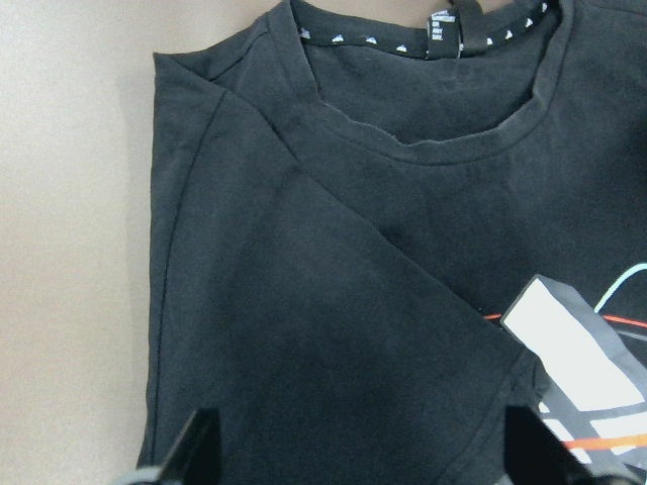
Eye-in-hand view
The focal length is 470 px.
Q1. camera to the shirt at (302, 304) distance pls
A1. Somewhere near 24.4 centimeters.

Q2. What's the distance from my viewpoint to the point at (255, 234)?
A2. About 25.5 centimeters.

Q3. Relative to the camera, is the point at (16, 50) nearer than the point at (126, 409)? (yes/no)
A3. No.

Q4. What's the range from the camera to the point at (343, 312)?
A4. Estimated at 24.3 centimeters.

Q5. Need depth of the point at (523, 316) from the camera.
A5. 25.2 centimeters.

